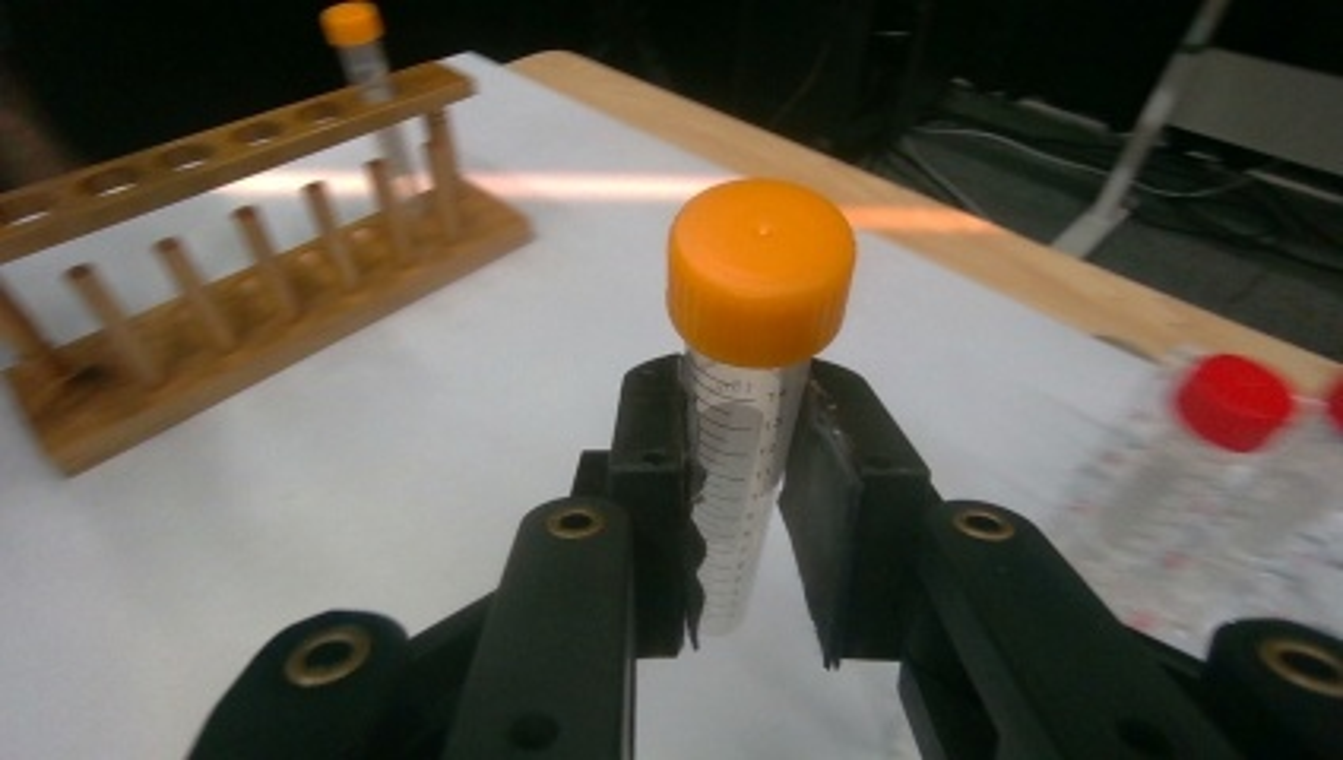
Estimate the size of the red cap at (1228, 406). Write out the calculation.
True size ≈ 2.1 cm
Edges: (1199, 436), (1266, 369)
Size in the image = √((1266 − 1199)² + (436 − 369)²) = 95 px
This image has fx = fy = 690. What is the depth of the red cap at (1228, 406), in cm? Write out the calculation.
Distance from the camera = focal length × true size / size in the image = 690 × 2.1 / 95 = 15.3 cm
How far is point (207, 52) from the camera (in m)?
1.047
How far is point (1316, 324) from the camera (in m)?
1.329
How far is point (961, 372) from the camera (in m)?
0.329
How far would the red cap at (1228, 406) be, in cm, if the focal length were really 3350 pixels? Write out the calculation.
Distance from the camera = focal length × true size / size in the image = 3350 × 2.1 / 95 = 74.1 cm
